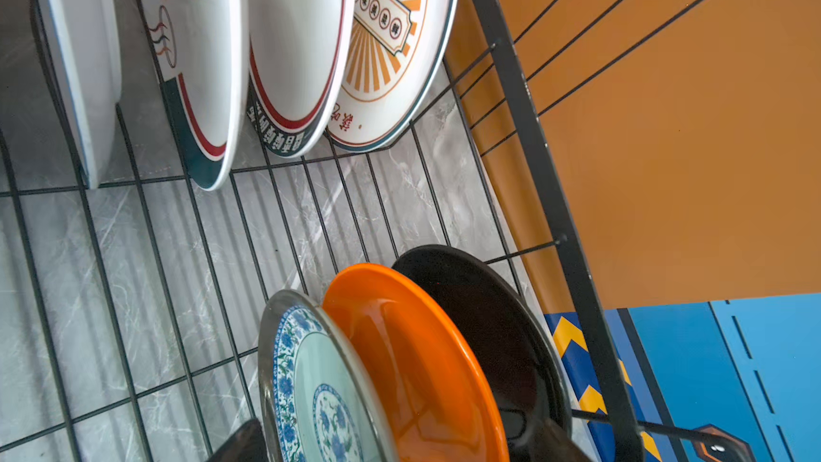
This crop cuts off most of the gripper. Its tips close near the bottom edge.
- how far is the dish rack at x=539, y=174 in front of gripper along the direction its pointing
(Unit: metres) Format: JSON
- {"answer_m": 0.124}
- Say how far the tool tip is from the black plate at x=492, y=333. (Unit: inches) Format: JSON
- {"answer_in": 3.7}
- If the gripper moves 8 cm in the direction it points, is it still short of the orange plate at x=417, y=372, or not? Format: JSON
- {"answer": false}
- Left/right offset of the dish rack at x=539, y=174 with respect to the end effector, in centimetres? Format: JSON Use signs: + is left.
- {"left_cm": -8.2}
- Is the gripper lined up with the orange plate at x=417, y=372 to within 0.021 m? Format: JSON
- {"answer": false}
